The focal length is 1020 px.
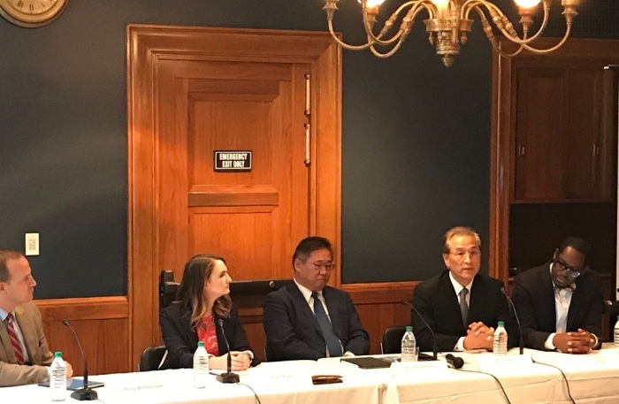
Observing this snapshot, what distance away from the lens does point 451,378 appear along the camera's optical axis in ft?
13.0

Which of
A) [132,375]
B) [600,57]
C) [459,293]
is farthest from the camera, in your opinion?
[600,57]

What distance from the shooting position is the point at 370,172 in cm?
555

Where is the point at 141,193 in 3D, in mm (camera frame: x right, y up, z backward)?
(-834, 44, -5074)

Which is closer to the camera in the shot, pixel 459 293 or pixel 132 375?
pixel 132 375

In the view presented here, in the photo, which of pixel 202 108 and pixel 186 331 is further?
pixel 202 108

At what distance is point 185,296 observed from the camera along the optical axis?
4.50 m

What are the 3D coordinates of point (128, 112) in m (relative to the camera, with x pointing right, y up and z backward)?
(-0.89, 0.44, -5.03)

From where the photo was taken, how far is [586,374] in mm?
4172

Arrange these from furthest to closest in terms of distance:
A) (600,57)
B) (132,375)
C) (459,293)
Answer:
(600,57), (459,293), (132,375)

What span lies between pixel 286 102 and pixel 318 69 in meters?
0.25

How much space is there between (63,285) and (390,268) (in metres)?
1.77

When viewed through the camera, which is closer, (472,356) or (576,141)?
(472,356)

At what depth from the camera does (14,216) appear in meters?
4.88

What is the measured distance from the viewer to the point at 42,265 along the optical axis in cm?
495

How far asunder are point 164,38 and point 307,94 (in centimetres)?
82

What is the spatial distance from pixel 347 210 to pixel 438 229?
0.56m

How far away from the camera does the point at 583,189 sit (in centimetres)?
612

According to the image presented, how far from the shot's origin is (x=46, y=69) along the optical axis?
4.90 m

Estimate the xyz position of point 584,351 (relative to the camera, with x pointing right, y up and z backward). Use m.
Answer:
(1.22, -0.66, -4.52)

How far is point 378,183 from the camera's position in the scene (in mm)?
5566

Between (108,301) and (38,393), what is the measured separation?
1408mm

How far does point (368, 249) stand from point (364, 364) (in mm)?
1441
